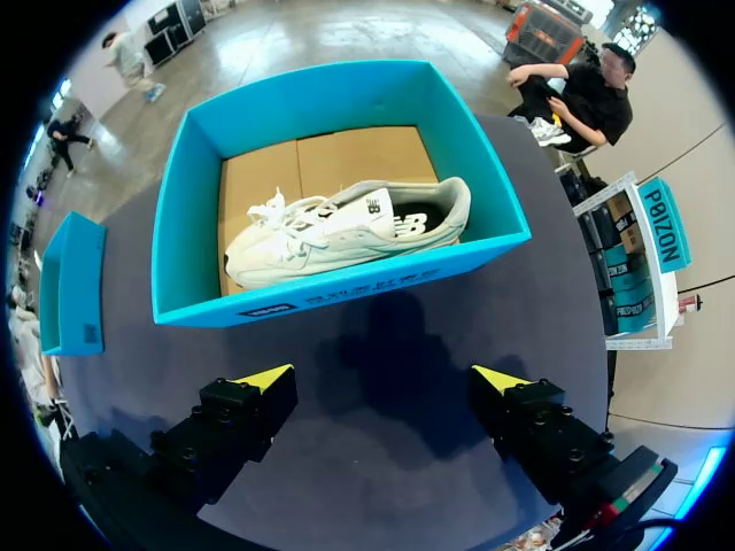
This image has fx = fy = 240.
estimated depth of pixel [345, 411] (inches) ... 11.1
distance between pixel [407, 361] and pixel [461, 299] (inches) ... 4.5
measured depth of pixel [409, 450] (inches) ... 11.0
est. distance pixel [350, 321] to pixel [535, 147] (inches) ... 21.4
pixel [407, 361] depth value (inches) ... 11.9
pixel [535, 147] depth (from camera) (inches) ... 16.2
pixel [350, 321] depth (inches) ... 12.0
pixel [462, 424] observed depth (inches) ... 11.5
